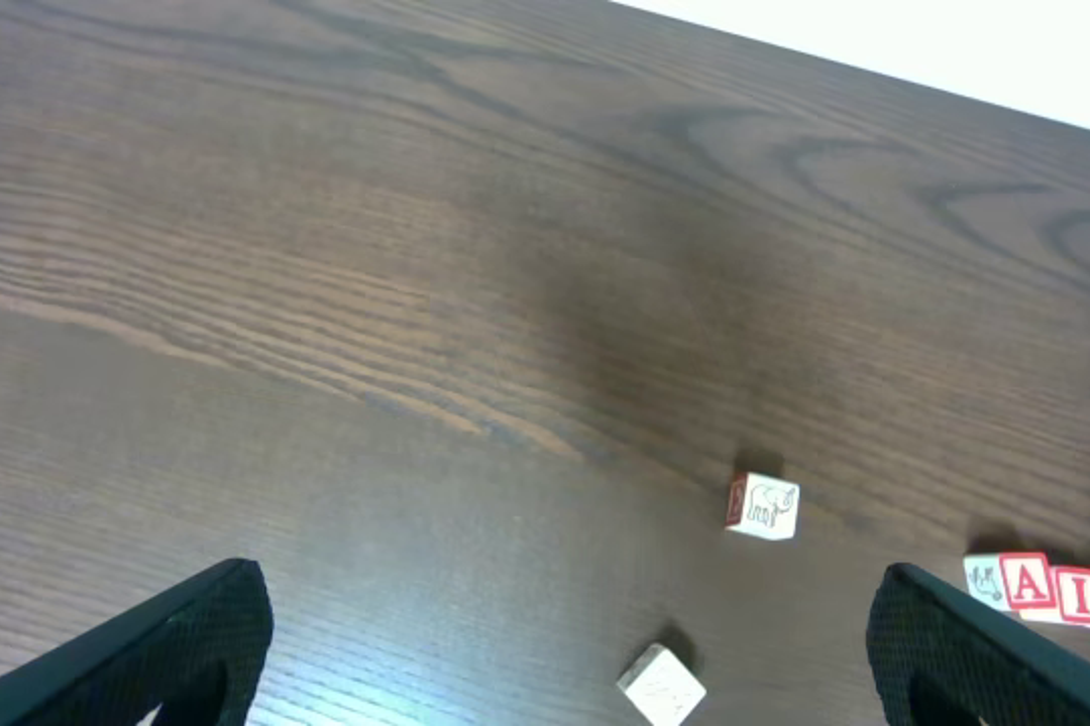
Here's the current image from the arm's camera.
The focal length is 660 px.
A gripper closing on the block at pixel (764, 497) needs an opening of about 37 mm.
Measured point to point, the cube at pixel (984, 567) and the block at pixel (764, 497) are 138 mm apart.
